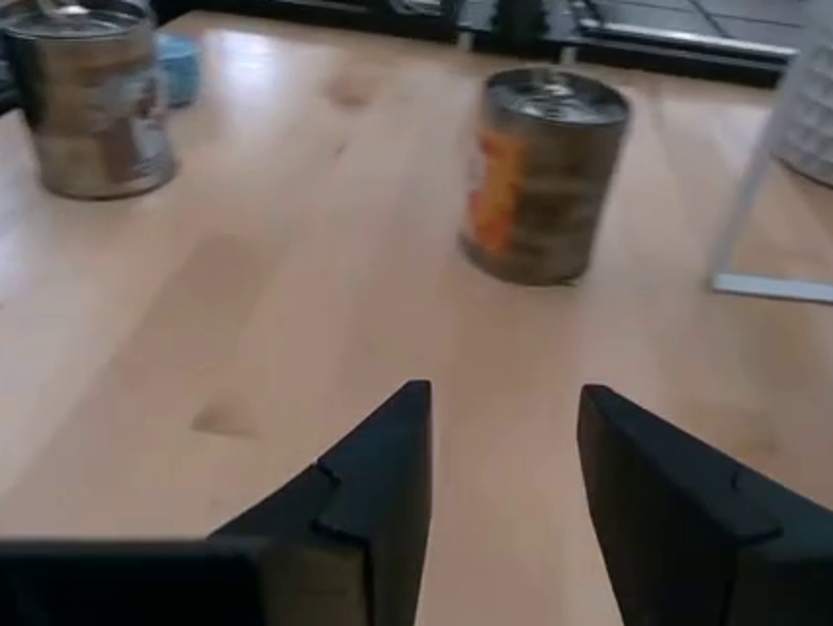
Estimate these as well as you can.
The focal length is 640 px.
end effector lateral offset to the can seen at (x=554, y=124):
Right: 3.5 cm
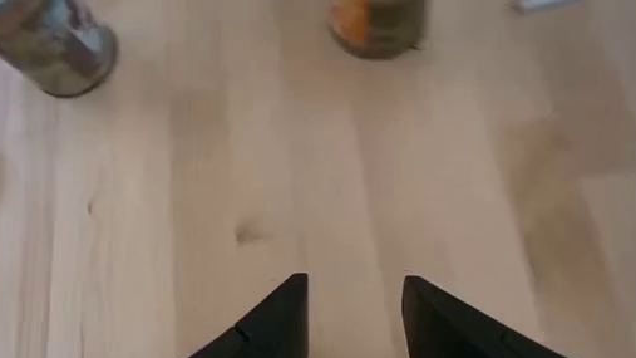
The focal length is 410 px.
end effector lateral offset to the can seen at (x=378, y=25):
Right: 2.8 cm
